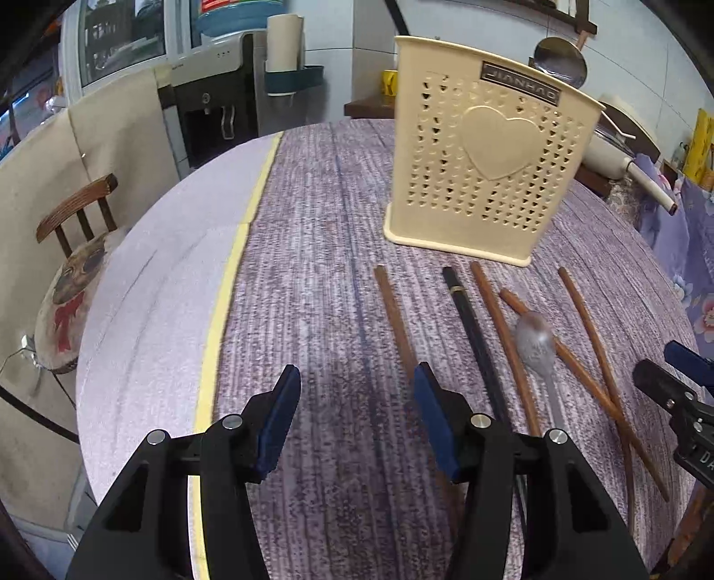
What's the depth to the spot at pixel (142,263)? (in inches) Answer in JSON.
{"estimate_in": 7.6}
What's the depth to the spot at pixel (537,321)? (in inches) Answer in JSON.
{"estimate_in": 5.8}
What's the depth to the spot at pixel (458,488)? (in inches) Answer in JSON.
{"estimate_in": 4.0}
